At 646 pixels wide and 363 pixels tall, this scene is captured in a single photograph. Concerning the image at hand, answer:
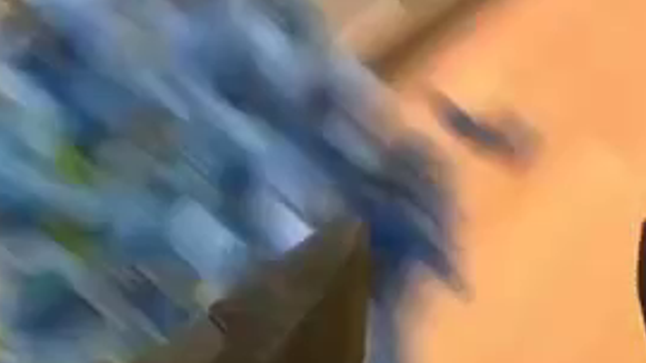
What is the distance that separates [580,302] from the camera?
486 millimetres

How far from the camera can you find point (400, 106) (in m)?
0.600

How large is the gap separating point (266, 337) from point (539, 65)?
0.591 meters

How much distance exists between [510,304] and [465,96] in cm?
18.5

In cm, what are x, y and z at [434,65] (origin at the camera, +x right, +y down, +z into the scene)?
(9.2, -9.5, 62.7)

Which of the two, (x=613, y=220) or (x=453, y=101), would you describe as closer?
(x=613, y=220)

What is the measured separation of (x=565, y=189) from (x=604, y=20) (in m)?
0.200

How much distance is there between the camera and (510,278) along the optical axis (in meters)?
0.501

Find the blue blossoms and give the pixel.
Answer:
[128,165]

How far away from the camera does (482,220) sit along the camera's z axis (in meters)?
0.530

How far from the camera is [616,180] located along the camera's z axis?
1.781 ft

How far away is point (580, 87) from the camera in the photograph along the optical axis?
60.4 cm

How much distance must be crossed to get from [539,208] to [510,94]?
0.371 ft

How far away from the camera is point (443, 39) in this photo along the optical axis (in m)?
0.645

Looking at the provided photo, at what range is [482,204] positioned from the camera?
539mm

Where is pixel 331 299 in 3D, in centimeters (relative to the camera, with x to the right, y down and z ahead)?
(0.1, 1.2, 8.1)
